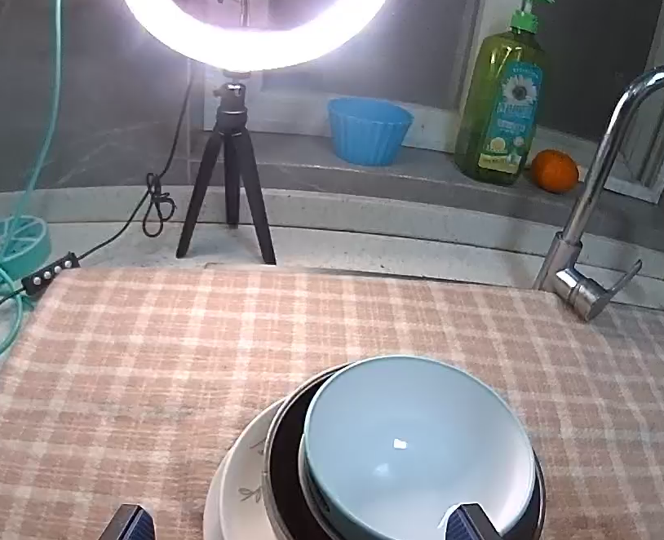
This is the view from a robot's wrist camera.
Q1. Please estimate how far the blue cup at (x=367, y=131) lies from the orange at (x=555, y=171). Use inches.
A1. I get 11.2 in.

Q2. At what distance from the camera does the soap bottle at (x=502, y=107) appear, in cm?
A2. That's 60.4 cm.

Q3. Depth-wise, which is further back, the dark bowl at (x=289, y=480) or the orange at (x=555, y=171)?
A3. I think the orange.

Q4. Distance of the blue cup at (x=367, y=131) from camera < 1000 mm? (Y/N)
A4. Y

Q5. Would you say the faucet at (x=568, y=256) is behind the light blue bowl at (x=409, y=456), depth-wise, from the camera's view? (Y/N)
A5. Y

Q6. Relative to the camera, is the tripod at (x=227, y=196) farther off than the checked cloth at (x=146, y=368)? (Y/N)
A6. Y

